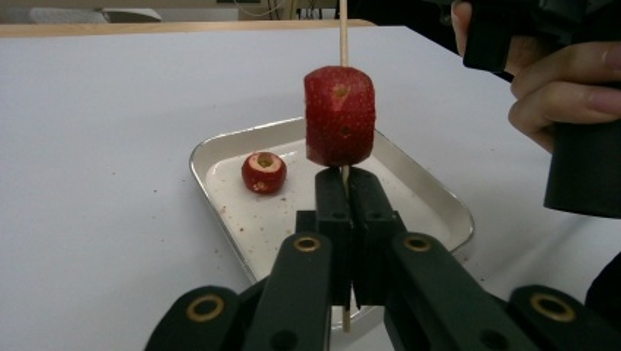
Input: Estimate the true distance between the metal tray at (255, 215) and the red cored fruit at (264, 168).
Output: 0.030 meters
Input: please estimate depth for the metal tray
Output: 0.197 meters
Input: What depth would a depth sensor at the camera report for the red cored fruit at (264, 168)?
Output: 0.204 meters
